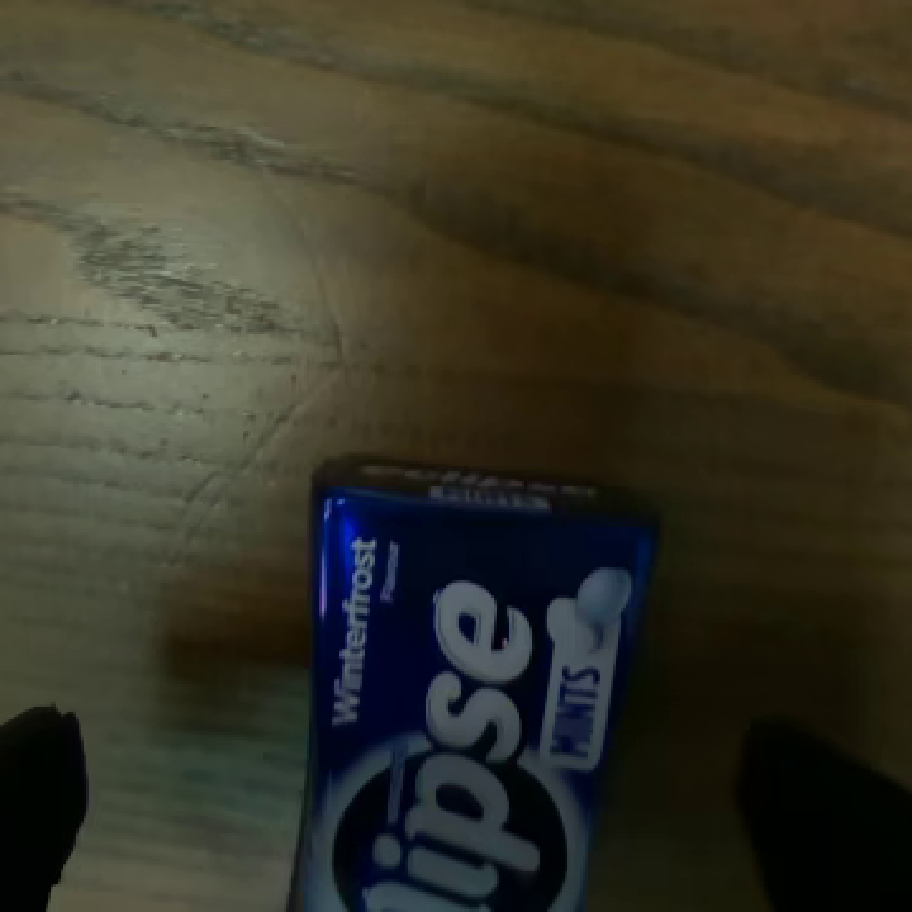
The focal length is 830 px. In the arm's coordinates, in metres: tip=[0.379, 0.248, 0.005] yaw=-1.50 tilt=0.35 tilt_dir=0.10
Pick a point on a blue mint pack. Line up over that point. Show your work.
Blue mint pack: at (480, 568)
Spot straight below the gripper: (423, 718)
Gap right in the picture ≈ 0.005 m
Gap up in the picture ≈ 0.021 m
Picture right, in the arm's axes = (cos(yaw), sin(yaw)) = (cos(-1.50), sin(-1.50)) = (0.071, -0.997)
Picture up, in the arm's axes = (-sin(yaw), cos(yaw)) = (0.997, 0.071)
Move = gap right * picture right + gap up * picture up = 0.005 * (0.071, -0.997) + 0.021 * (0.997, 0.071) = (0.021, -0.003) m
Goal = tip + move = (0.379, 0.248) + (0.021, -0.003) = (0.400, 0.245) m
Length of the move = sqrt(0.021^2 + (-0.003)^2) = 0.021 m
Lined up before the move (within 0.02 m)? 0.021 >= 0.02, so no
